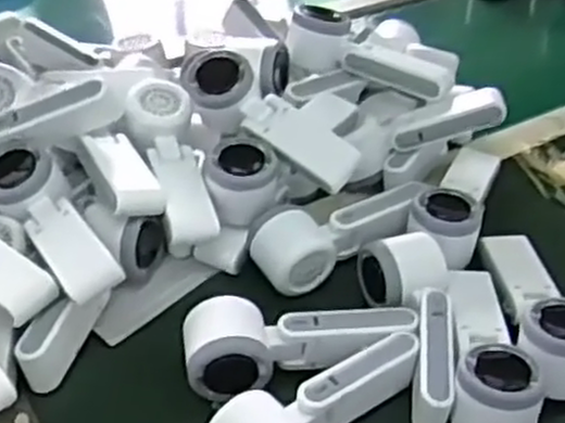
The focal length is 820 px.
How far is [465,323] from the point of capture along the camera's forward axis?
0.61 meters

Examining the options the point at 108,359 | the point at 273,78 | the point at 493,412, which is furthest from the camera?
the point at 273,78

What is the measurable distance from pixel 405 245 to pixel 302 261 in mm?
81

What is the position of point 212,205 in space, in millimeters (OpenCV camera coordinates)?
(-56, -5, 657)

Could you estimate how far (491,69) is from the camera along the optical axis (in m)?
1.25

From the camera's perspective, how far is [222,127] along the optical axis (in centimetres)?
71.9

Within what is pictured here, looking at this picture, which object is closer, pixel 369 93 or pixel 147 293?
pixel 147 293

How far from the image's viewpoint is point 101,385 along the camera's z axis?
0.59m

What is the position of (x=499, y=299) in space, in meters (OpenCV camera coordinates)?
(0.169, 0.069, 0.636)

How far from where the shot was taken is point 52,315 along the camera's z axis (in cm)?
57.4

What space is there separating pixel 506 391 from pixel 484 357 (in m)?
0.03

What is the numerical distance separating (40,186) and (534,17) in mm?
810

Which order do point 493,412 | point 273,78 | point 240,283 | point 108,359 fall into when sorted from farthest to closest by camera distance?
point 273,78 > point 240,283 > point 108,359 > point 493,412

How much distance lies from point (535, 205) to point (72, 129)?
1.405 feet

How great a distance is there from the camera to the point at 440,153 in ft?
2.60

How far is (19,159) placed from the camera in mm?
642

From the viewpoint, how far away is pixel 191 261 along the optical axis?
2.229 feet

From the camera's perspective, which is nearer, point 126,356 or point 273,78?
point 126,356

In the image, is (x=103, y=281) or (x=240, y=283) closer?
(x=103, y=281)

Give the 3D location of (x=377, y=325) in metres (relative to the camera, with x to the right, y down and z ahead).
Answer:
(0.069, 0.083, 0.596)

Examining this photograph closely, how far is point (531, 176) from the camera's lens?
0.79m

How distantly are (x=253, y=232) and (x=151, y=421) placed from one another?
0.17 metres

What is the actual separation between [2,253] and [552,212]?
484mm
